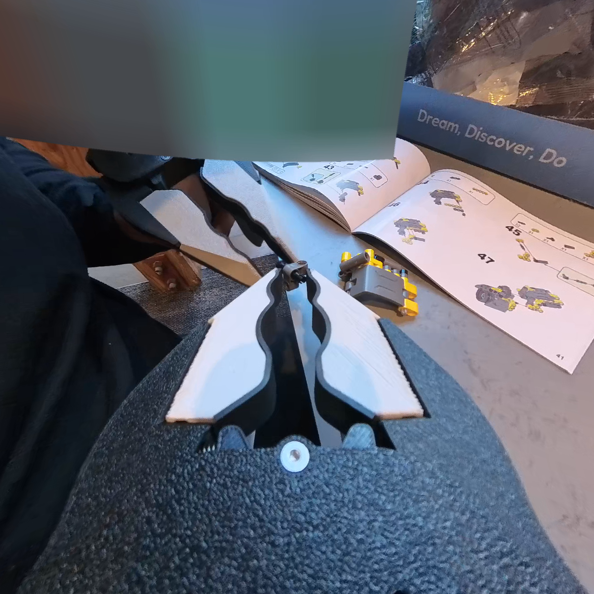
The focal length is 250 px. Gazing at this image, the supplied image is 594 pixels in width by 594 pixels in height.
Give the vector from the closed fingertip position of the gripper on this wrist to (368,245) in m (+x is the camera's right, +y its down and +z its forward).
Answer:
(0.066, -0.034, 0.077)

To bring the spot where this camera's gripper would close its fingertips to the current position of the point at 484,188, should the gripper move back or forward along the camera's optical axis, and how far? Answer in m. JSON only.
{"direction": "forward", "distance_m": 0.086}

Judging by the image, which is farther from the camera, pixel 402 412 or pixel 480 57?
pixel 480 57

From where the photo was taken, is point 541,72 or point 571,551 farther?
point 541,72

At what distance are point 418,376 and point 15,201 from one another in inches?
9.24

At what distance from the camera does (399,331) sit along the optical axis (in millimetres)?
91

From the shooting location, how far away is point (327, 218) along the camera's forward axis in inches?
10.02

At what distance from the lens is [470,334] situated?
176 millimetres

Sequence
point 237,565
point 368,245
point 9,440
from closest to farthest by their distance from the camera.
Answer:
point 237,565 < point 9,440 < point 368,245

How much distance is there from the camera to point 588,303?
7.08 inches

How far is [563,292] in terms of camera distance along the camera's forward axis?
0.186 m

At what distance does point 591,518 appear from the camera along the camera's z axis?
0.399ft

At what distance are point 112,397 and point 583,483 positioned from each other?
264 millimetres

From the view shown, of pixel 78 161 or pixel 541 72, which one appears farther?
pixel 78 161

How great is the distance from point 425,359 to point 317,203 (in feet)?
0.686

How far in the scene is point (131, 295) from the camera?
1096 millimetres

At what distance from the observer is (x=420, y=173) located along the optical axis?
26.8 centimetres

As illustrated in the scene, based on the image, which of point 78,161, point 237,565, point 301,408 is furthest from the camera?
point 78,161

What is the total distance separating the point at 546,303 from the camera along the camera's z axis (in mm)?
183

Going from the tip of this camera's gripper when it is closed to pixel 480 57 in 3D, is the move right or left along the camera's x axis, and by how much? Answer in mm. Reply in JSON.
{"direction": "right", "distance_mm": 189}

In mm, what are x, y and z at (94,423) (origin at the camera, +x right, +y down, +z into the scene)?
(-108, 67, 133)

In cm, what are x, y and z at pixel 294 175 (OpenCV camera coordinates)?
(-0.3, -13.5, 27.8)

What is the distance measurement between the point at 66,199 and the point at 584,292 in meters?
0.442

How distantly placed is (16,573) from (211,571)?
123mm

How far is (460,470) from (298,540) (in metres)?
0.037

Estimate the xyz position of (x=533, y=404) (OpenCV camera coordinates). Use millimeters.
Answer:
(142, 64, 150)

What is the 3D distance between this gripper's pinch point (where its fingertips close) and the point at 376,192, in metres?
0.151
